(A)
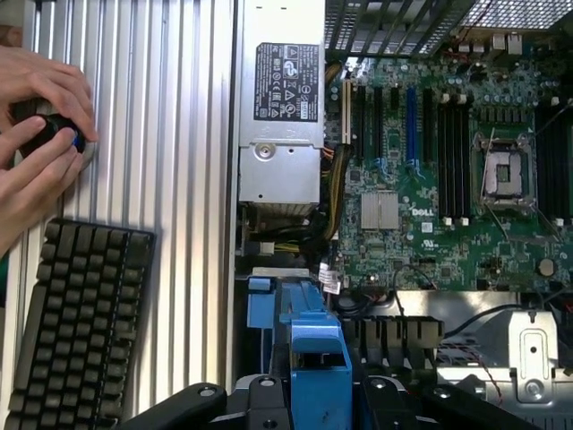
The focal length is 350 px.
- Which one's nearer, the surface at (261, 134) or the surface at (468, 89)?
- The surface at (261, 134) is the nearer one.
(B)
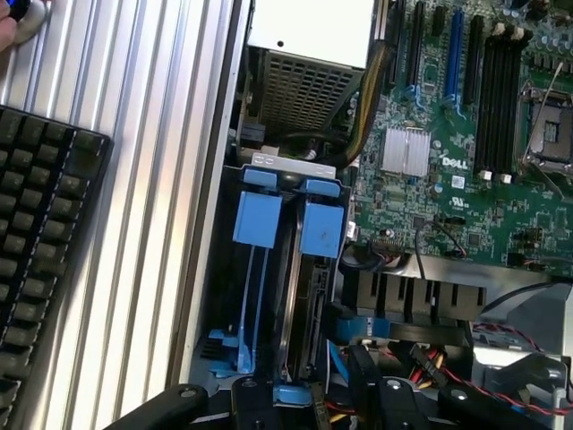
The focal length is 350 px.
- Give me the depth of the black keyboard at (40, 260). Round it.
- I'd estimate 11 inches.
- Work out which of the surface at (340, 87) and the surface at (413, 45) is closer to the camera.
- Looks like the surface at (340, 87).
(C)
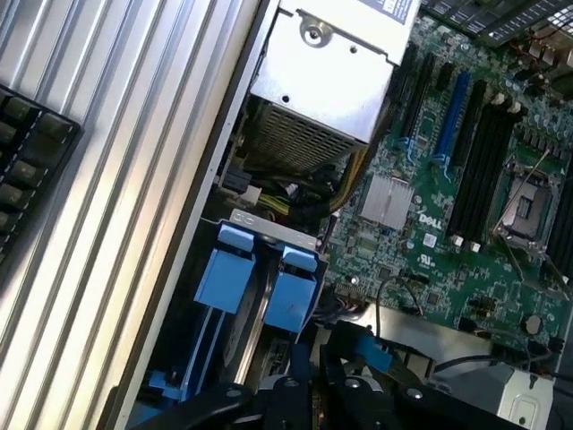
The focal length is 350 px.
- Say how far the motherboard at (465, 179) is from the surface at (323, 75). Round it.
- I get 9 inches.
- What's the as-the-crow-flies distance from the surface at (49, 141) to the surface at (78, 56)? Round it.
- Just about 3 inches.
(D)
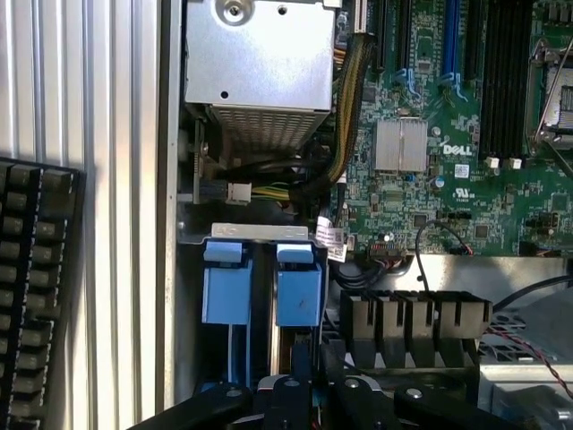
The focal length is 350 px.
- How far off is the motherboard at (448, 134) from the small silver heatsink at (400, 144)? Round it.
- Looks like 2 inches.
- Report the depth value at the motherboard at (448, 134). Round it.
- 12 inches.
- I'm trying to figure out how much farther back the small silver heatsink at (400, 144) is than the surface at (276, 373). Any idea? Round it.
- by 5 inches
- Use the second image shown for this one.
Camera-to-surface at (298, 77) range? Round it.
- I'd say 8 inches.
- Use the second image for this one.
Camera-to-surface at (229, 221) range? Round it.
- Maybe 7 inches.
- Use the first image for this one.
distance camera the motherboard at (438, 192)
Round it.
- 17 inches.
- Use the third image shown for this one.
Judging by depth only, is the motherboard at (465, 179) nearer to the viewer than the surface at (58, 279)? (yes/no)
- No
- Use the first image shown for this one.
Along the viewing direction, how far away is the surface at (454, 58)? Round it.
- About 17 inches.
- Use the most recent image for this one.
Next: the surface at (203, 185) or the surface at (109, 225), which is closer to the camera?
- Closer: the surface at (203, 185)
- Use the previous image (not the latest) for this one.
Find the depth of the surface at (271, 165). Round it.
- 11 inches.
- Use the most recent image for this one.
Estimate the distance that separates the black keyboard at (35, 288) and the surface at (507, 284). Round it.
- About 16 inches, straight-line.
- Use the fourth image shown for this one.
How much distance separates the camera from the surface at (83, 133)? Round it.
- The surface at (83, 133) sits about 12 inches away.
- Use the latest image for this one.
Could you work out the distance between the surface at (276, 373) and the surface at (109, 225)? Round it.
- About 9 inches, straight-line.
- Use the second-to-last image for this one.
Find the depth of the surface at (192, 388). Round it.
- The surface at (192, 388) sits about 8 inches away.
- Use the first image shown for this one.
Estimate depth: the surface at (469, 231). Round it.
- About 16 inches from the camera.
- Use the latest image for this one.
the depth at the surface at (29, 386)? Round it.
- Close to 11 inches.
